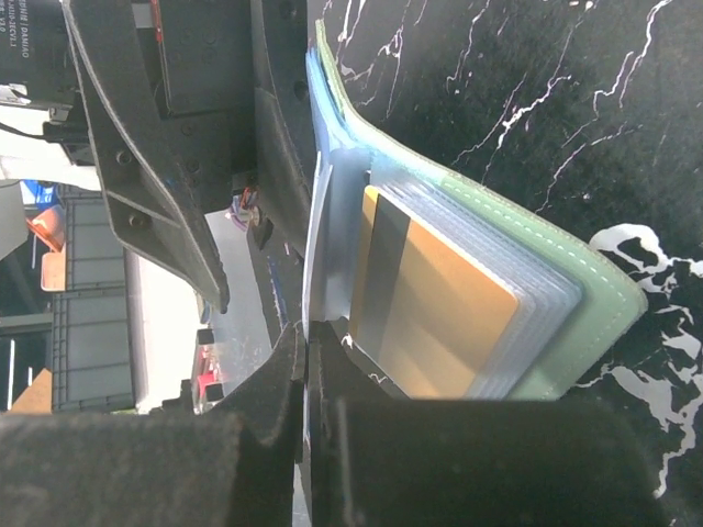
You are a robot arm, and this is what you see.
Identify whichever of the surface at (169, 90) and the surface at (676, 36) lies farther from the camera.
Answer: surface at (169, 90)
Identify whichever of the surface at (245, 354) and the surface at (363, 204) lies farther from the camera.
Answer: surface at (245, 354)
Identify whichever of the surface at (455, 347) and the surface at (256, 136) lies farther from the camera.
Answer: surface at (256, 136)
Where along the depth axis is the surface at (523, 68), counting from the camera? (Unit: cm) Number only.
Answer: 16.0
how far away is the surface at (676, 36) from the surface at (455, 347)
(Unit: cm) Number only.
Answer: 9.2
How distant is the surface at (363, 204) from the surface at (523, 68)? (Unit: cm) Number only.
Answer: 7.2
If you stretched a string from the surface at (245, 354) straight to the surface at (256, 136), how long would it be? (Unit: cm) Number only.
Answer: 43.5
